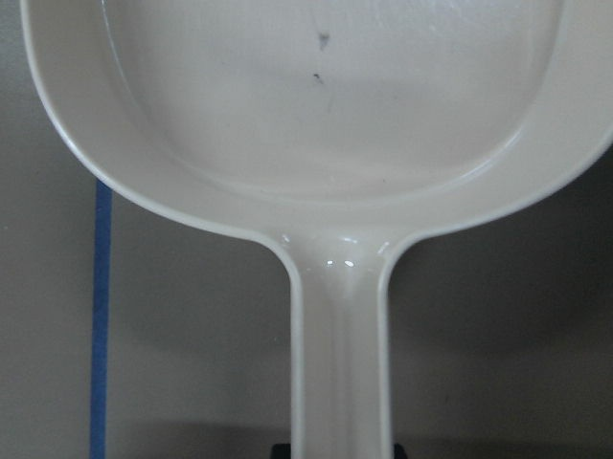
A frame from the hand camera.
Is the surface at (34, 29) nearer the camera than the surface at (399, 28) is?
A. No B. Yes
B

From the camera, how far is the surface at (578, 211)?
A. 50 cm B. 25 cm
B

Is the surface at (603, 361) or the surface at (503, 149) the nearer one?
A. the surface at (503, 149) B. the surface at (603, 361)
A

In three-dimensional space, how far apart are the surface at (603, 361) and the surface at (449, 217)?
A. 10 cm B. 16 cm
B

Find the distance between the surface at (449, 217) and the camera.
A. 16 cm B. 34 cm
A

